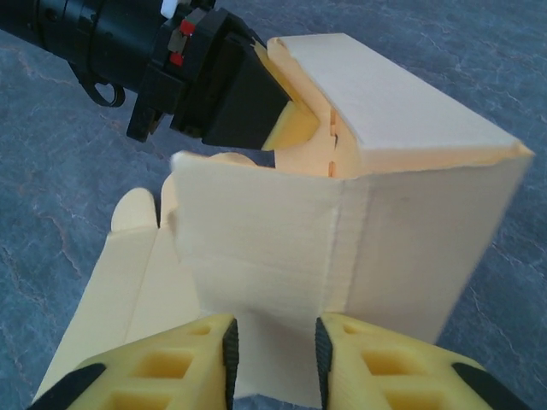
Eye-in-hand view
Estimate how far the paper box seen at (371, 222) sits to the left or right of the gripper tips. (Unit: m)
It's 0.02 m right.
How far up or down in the gripper frame must the TCP shift to be aligned with the paper box seen at (371, 222)? (Unit: m)
Shift 0.03 m up to line up.
